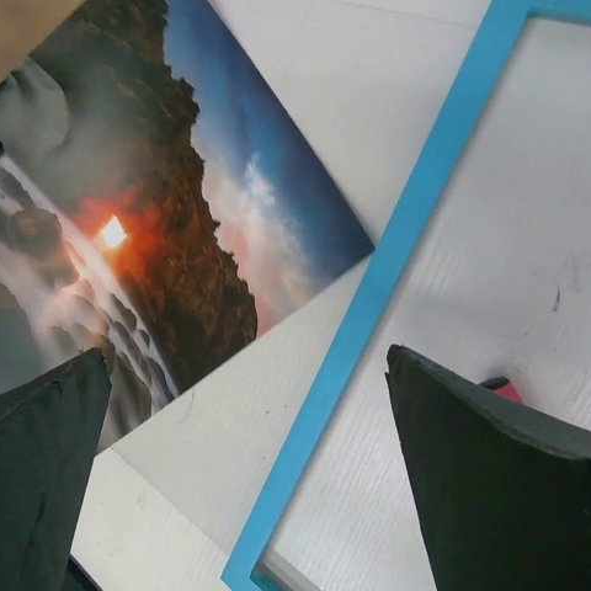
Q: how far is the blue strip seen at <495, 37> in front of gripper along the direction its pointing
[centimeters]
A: In the pointing direction, the distance still to close between the jaws and the blue strip seen at <495, 37> is 19.4 cm.
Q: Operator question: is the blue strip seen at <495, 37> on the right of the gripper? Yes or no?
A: yes
